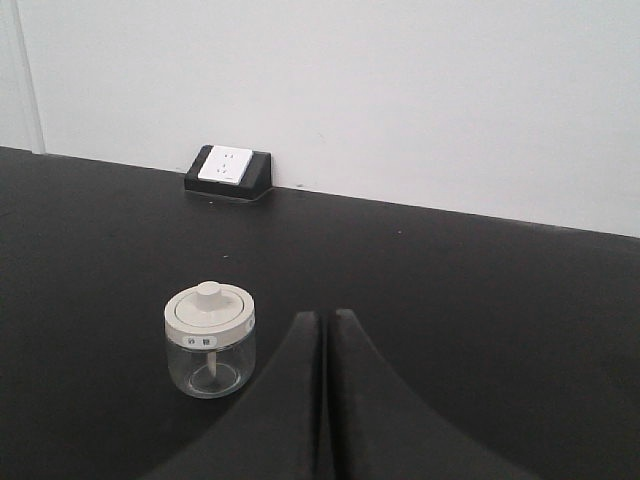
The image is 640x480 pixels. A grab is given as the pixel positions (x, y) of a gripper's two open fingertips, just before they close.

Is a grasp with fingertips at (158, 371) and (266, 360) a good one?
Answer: No

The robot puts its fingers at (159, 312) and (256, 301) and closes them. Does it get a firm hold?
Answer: Yes

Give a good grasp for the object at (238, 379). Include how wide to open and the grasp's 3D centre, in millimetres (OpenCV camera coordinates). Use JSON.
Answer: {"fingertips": [[159, 323], [259, 311]], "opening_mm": 90, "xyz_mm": [-101, 87, 456]}

